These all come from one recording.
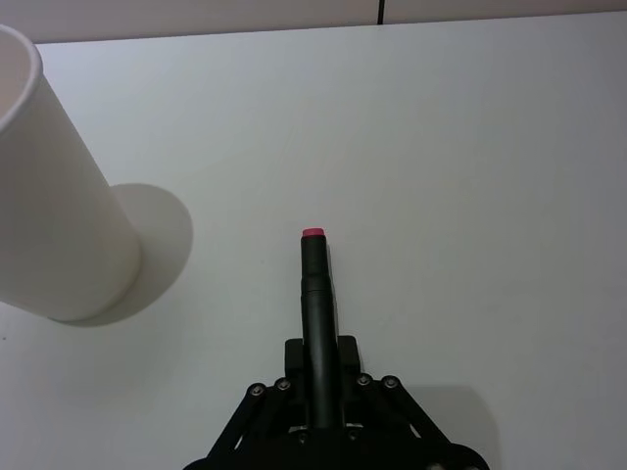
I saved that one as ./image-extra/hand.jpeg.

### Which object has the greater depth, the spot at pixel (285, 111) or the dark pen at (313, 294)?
The spot at pixel (285, 111).

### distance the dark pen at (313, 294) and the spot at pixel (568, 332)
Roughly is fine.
146 mm.

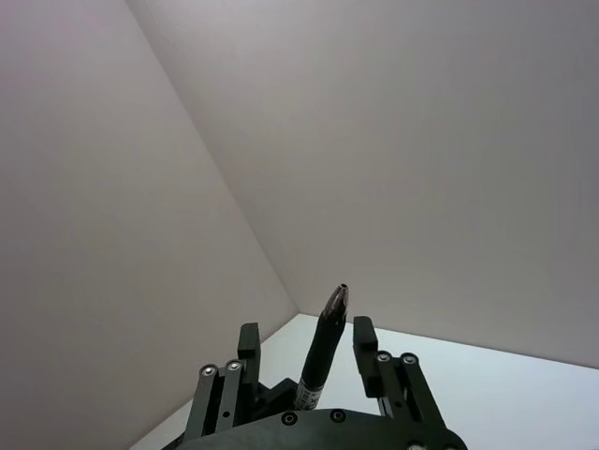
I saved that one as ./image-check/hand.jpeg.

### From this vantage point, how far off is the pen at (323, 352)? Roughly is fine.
169 mm.

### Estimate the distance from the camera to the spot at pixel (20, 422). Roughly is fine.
711 mm.

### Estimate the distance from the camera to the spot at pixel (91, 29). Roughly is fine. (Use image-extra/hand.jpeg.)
337 mm.

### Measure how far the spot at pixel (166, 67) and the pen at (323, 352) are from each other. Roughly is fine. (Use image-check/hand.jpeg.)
882 mm.

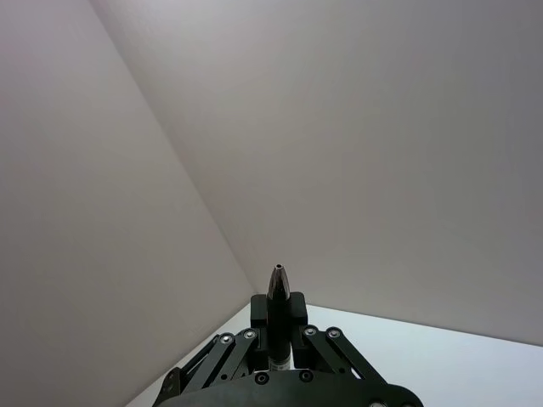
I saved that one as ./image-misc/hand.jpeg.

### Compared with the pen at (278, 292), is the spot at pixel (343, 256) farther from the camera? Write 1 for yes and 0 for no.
1

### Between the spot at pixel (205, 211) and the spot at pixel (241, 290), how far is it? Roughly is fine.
266 mm.

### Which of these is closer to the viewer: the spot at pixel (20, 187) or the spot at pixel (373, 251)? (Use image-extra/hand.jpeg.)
The spot at pixel (20, 187).

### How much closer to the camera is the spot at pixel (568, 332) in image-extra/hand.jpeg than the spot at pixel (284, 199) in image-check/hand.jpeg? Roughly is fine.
561 mm.

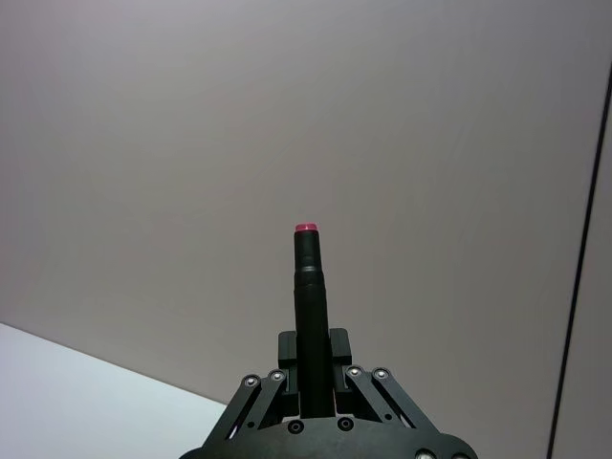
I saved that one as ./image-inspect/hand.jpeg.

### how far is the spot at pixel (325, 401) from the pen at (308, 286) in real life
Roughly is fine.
46 mm.

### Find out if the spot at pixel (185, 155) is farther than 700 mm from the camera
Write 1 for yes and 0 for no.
0

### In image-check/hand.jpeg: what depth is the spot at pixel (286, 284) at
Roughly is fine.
1009 mm.

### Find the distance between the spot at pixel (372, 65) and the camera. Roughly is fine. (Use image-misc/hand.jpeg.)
387 mm.

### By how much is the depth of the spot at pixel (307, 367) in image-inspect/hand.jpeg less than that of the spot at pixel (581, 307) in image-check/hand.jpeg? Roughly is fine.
253 mm.

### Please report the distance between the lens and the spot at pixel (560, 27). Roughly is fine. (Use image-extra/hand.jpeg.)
319 mm.

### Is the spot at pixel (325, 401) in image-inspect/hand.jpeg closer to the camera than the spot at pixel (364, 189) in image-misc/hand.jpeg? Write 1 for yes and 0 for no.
1

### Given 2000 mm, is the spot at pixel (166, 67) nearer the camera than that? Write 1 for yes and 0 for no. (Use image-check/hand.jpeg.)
1

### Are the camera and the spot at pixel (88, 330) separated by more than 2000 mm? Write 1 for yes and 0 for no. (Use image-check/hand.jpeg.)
0

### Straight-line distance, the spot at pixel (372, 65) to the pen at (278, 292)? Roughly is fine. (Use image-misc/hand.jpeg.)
329 mm.

